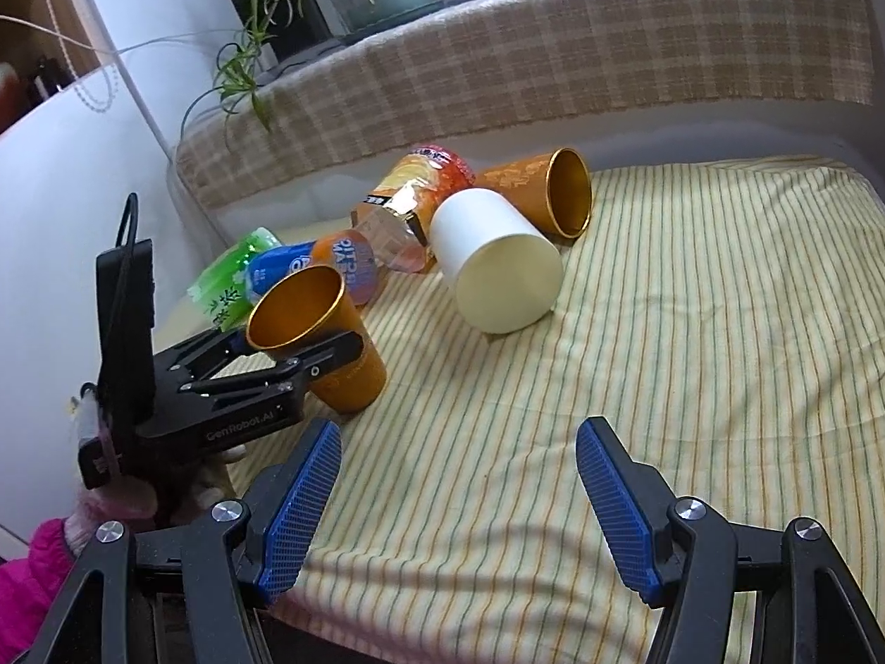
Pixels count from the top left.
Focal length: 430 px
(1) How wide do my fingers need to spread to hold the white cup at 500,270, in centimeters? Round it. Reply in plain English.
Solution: The white cup at 500,270 is approximately 7 cm in width.
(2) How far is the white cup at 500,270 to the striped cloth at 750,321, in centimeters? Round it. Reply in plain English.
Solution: The vector from the white cup at 500,270 to the striped cloth at 750,321 has a length of 16 cm.
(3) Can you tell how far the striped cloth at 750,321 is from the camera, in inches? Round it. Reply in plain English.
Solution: The striped cloth at 750,321 is at a depth of 9 in.
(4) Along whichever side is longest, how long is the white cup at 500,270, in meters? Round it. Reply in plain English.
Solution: Taking its longest dimension, the white cup at 500,270 measures about 0.11 m.
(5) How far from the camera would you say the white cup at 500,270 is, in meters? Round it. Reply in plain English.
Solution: Seen from the camera, the white cup at 500,270 lies at a depth of 0.26 m.
